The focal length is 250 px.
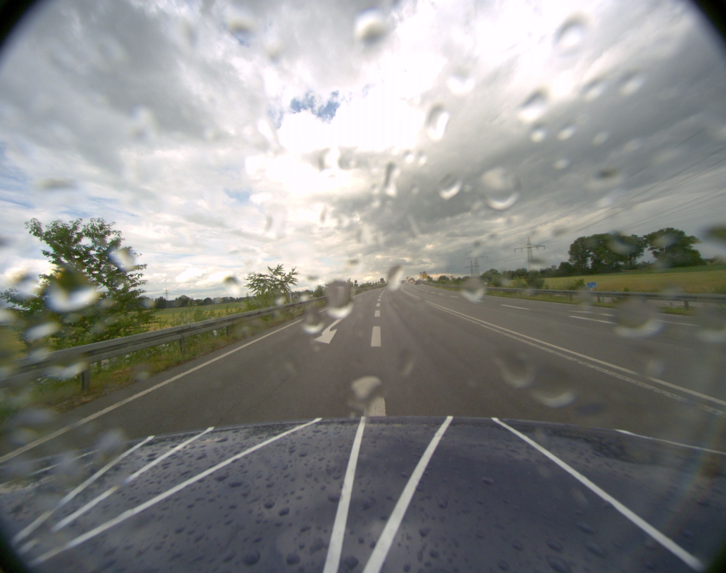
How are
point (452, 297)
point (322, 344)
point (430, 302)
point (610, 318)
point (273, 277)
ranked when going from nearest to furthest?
point (322, 344), point (610, 318), point (430, 302), point (452, 297), point (273, 277)

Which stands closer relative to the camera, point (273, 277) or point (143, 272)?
point (143, 272)

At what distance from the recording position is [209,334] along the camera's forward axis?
6931 millimetres

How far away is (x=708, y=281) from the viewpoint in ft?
94.1

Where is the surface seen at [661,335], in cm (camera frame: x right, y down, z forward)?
(816, 126, 701)

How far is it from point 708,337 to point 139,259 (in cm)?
1939

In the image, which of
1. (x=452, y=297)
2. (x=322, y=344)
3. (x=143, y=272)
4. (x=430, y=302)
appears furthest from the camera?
(x=452, y=297)

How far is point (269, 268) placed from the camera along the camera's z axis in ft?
91.6

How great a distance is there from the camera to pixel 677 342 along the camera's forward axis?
6.25 m

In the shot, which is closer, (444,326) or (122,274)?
(444,326)

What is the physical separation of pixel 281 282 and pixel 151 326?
18585 mm

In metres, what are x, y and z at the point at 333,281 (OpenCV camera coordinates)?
(-7.62, -1.83, 63.43)

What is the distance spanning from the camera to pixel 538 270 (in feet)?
92.7

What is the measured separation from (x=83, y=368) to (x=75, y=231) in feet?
32.4

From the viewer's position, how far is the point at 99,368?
13.7 feet

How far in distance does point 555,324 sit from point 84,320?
17.5m

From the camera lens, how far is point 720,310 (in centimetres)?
948

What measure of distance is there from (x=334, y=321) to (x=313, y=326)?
1474 mm

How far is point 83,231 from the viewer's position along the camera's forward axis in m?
10.2

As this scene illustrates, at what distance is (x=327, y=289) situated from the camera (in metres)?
64.1

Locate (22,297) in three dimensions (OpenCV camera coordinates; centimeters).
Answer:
(-1337, 32, 998)

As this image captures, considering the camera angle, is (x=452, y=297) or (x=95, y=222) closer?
(x=95, y=222)

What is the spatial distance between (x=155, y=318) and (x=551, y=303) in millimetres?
22211
